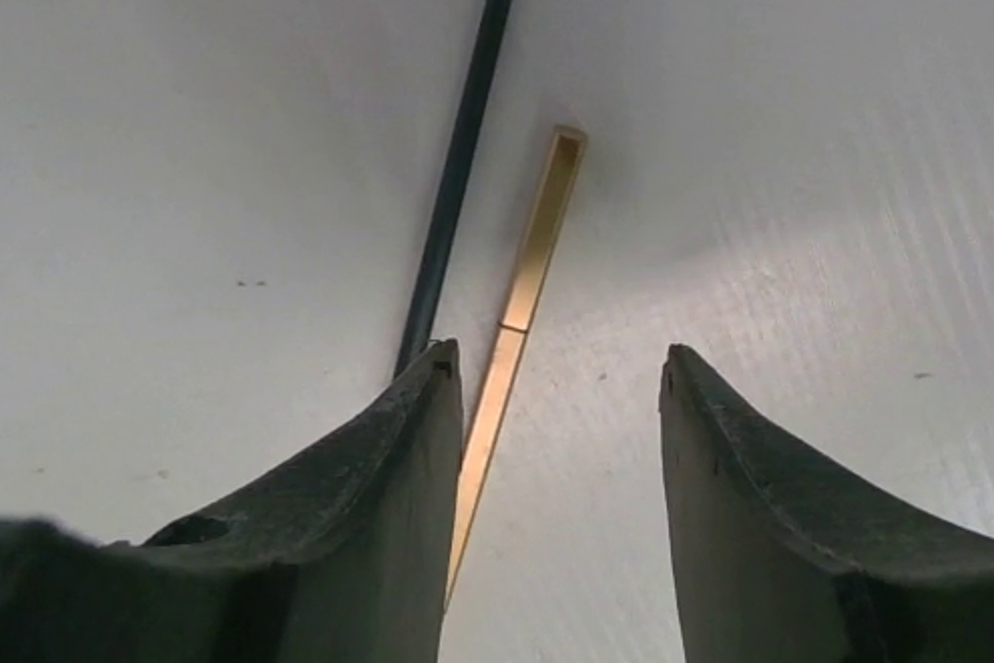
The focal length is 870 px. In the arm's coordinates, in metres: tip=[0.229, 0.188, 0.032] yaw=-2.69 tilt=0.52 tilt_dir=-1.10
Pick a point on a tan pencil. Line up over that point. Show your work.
Tan pencil: at (541, 230)
Where the gripper would land: (564, 293)
Gap right in the picture ≈ -0.004 m
Gap up in the picture ≈ 0.014 m
Picture right, in the arm's axes = (cos(yaw), sin(yaw)) = (cos(-2.69), sin(-2.69)) = (-0.900, -0.436)
Picture up, in the arm's axes = (-sin(yaw), cos(yaw)) = (0.436, -0.900)
Move = gap right × picture right + gap up × picture up = -0.004 × (-0.900, -0.436) + 0.014 × (0.436, -0.900) = (0.010, -0.011) m
Goal = tip + move = (0.229, 0.188) + (0.010, -0.011) = (0.239, 0.177) m
Distance to move = √(0.010² + (-0.011)²) = 0.015 m
Already lined up (within 0.02 m)? 0.015 < 0.02, so yes
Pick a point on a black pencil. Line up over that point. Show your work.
Black pencil: at (458, 177)
Where the gripper would land: (564, 293)
Gap right in the picture ≈ -0.020 m
Gap up in the picture ≈ 0.024 m
Picture right, in the arm's axes = (cos(yaw), sin(yaw)) = (cos(-2.69), sin(-2.69)) = (-0.900, -0.436)
Picture up, in the arm's axes = (-sin(yaw), cos(yaw)) = (0.436, -0.900)
Move = gap right × picture right + gap up × picture up = -0.020 × (-0.900, -0.436) + 0.024 × (0.436, -0.900) = (0.028, -0.013) m
Goal = tip + move = (0.229, 0.188) + (0.028, -0.013) = (0.257, 0.175) m
Distance to move = √(0.028² + (-0.013)²) = 0.031 m
Already lined up (within 0.02 m)? 0.031 ≥ 0.02, so no
